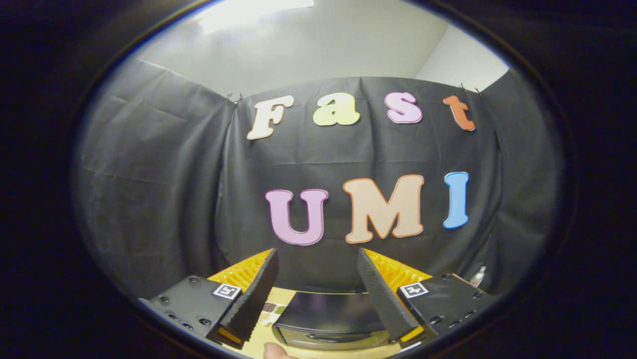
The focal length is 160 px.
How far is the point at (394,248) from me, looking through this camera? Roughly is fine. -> 23 in
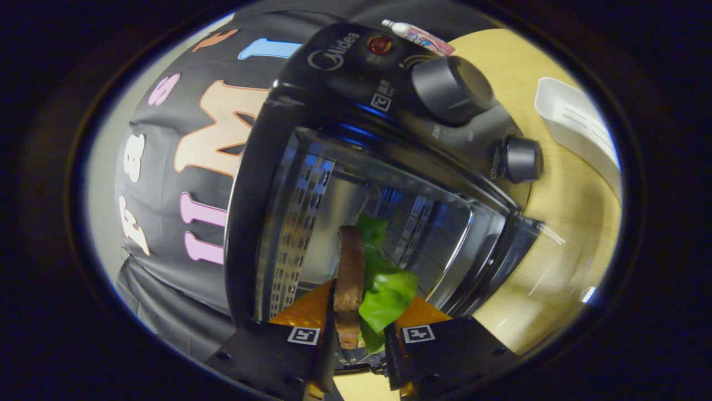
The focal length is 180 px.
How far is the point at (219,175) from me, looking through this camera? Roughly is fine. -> 16 in
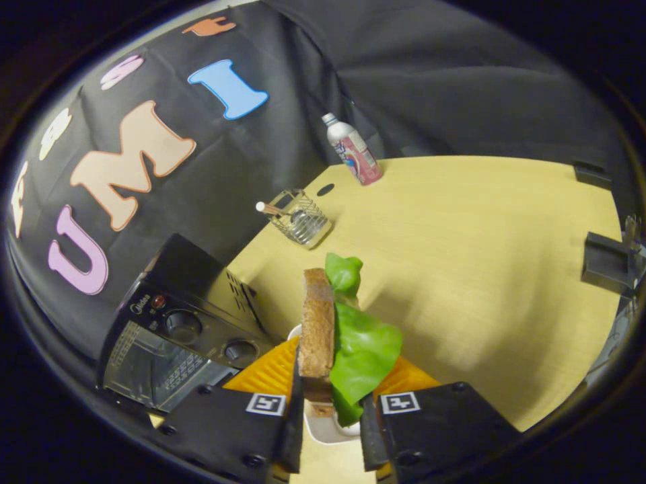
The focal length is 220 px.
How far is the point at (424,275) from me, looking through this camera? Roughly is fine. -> 8 in
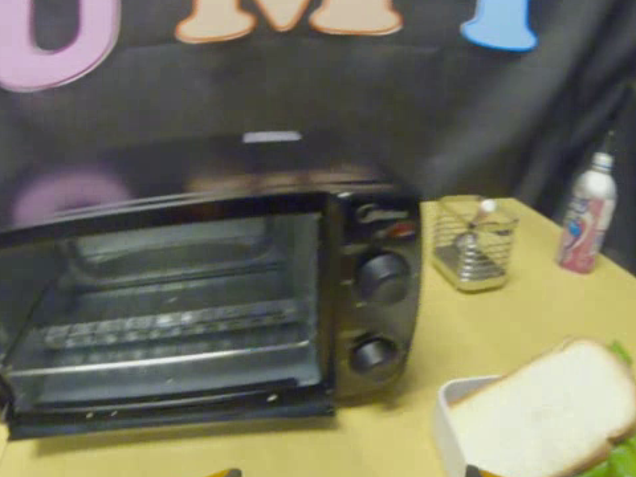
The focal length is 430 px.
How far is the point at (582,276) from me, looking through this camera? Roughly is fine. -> 20 in
